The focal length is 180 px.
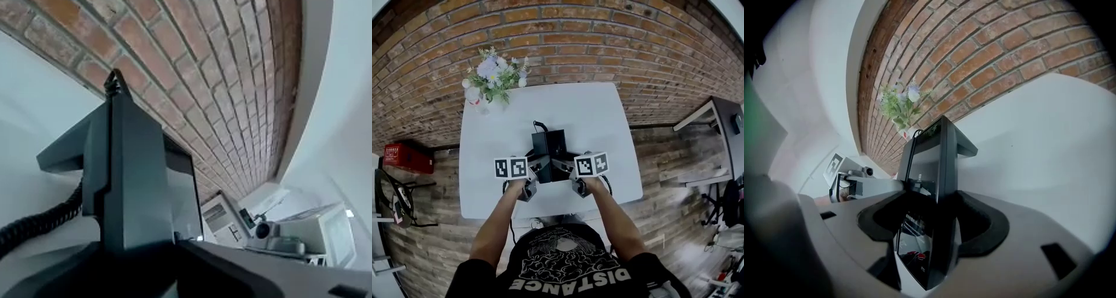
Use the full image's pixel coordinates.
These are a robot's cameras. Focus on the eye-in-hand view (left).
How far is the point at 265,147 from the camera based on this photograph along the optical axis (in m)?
1.416

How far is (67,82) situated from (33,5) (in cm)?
15.7

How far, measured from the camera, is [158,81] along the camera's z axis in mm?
468

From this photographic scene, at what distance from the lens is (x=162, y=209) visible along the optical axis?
0.108 metres

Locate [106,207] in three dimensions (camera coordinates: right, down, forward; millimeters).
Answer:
(-41, 32, 88)

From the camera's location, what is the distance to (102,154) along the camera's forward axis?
9.6 centimetres

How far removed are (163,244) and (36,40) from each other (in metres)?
0.381

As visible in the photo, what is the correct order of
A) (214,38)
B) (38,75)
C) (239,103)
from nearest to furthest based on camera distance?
(38,75), (214,38), (239,103)

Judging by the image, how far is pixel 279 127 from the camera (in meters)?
1.248

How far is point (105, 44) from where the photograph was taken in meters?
0.318

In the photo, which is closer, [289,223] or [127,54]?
[289,223]

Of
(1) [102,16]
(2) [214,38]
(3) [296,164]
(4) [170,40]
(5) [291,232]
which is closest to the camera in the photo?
(5) [291,232]

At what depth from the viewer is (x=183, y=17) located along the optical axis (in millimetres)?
374

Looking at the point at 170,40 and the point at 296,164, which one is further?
the point at 296,164

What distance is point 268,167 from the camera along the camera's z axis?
2021 millimetres

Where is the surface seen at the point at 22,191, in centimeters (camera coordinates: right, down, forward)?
(-12.8, 3.5, 10.6)

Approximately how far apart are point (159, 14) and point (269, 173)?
235.6 cm

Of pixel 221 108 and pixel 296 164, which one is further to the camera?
pixel 296 164

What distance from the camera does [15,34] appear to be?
19.6cm

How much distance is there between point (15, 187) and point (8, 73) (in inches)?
6.72

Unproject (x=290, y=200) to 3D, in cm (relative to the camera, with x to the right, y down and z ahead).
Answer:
(178.7, 84.4, 298.2)

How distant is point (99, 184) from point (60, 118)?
0.185 metres

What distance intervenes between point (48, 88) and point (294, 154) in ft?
5.774
